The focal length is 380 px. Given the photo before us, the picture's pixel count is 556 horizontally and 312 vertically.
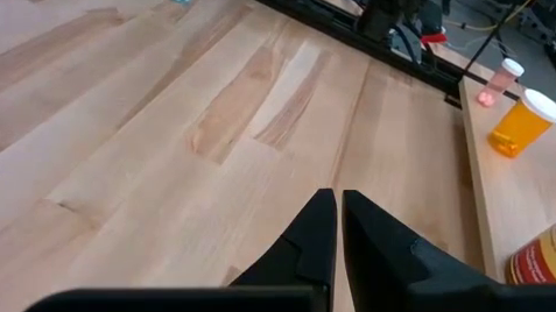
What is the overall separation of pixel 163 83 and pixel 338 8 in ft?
1.136

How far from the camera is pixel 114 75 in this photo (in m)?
0.368

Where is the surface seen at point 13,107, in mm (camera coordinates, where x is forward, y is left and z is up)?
(308, 202, 37)

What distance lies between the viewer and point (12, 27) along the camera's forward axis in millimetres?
370

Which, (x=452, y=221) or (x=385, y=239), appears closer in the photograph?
(x=385, y=239)

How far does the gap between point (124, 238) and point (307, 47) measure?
366mm

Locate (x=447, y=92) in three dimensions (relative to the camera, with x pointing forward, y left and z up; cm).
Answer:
(56.2, -26.0, 9.8)

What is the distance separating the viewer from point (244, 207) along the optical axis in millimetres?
308

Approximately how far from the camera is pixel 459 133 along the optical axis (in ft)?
1.627

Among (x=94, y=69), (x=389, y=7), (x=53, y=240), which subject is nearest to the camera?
(x=53, y=240)

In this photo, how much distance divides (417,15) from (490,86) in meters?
0.153

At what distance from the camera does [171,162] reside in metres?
0.319

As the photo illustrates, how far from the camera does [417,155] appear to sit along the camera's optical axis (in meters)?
0.432

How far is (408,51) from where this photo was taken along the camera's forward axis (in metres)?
0.568

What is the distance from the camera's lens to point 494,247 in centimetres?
29.8

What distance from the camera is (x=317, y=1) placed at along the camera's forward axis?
59.4 cm

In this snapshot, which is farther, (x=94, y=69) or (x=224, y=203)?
(x=94, y=69)

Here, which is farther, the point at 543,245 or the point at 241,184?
the point at 241,184

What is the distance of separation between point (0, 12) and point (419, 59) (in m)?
0.511

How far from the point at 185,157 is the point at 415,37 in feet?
1.370

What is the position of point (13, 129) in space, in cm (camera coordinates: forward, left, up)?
(29.5, 19.3, 1.9)

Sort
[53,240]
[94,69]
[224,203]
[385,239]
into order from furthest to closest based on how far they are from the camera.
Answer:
[94,69], [224,203], [53,240], [385,239]

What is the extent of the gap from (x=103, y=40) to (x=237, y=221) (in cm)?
24.6
